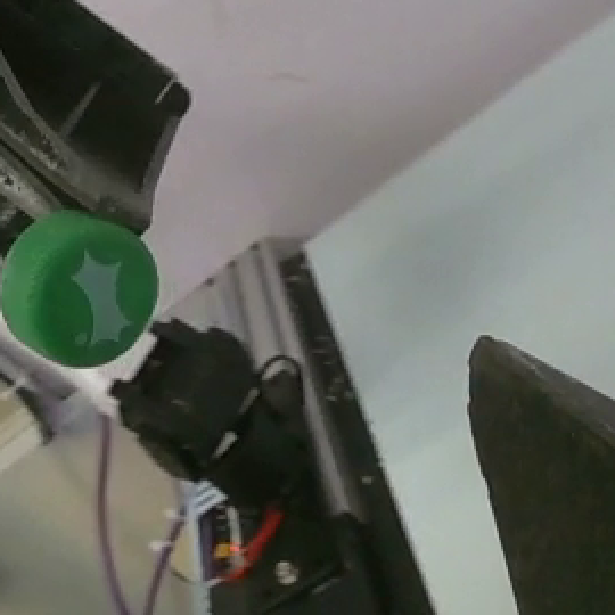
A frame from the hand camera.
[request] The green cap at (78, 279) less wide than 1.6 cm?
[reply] No
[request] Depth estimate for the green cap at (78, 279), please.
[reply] 16.9 cm
